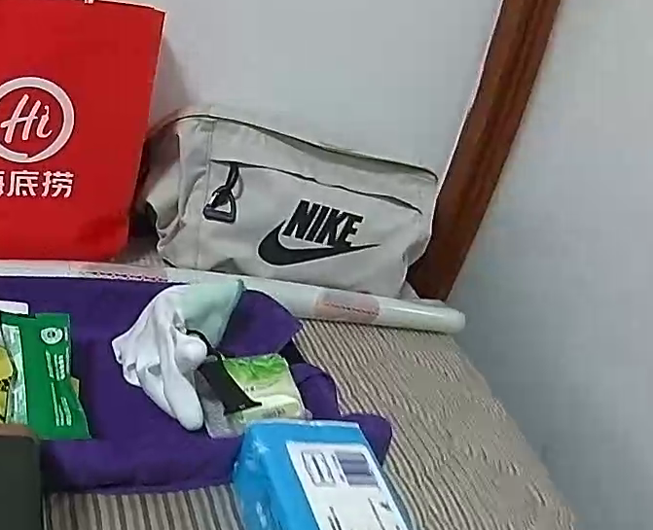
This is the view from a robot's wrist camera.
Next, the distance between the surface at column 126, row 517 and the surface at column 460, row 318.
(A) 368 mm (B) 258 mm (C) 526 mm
C
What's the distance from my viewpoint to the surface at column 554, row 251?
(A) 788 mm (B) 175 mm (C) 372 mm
A
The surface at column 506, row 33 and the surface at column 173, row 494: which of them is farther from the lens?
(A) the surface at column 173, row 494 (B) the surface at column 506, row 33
B
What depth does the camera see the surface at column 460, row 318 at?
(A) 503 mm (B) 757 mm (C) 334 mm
B
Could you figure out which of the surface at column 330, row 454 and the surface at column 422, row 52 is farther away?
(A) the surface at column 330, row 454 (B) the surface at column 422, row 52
B
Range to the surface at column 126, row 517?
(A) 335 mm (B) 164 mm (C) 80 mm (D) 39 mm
A
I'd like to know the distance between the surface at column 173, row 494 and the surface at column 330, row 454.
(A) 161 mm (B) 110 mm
B
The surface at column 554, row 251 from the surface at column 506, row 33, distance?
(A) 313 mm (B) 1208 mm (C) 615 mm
A
